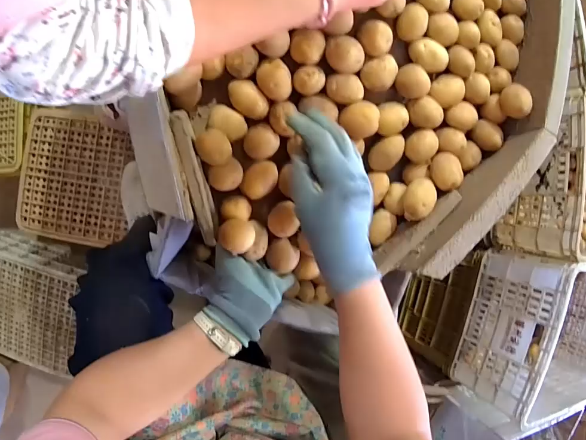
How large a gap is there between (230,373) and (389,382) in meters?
0.354

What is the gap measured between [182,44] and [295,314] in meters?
0.532

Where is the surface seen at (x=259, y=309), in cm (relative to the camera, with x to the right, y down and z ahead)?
(-3.7, 10.5, 42.8)

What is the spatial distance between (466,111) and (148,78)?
0.423 meters

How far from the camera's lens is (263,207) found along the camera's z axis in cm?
50.2

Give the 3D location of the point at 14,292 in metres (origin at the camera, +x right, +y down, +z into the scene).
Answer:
(-0.797, 0.243, 0.846)

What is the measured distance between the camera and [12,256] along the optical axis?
846 millimetres

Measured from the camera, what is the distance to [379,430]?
0.340 metres

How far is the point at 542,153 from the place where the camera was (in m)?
0.420

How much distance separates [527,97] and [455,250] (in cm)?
23.0

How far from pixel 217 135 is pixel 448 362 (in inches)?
31.90

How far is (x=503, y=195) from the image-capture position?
42.6cm

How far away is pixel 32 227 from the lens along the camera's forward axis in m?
0.840

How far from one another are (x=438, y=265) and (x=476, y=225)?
7.1 centimetres

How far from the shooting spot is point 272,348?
4.336 ft

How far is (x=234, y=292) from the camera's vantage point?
1.361 ft

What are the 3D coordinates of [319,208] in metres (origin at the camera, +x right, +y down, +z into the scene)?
(0.025, -0.011, 0.350)

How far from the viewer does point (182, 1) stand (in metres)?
0.195
